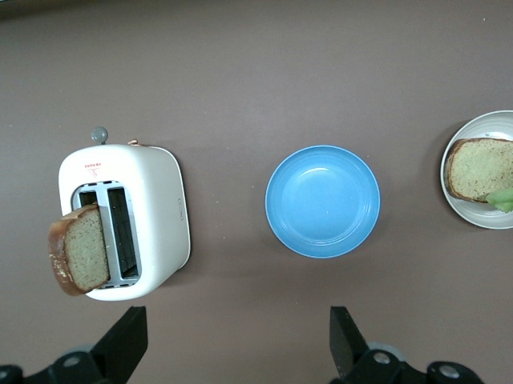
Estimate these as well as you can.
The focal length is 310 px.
Would translating the toaster at pixel 132,179 in the image's +x direction increase its horizontal distance from the gripper?
1) No
2) Yes
Answer: 1
Would a robot that picked up the blue plate at pixel 323,191 and carried it to the bread slice at pixel 75,238 need to move it farther from the camera or closer to the camera?
1) closer
2) farther
Answer: 1
Relative to the bread slice at pixel 75,238, is the gripper on the right or the left in this photo?
1) left
2) right
Answer: 2
